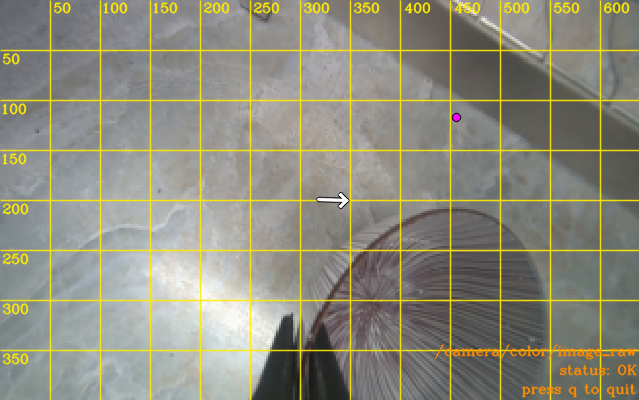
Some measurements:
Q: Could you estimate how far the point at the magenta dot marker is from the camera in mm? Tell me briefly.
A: Roughly 150 mm.
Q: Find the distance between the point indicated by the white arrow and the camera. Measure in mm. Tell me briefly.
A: I'd say 146 mm.
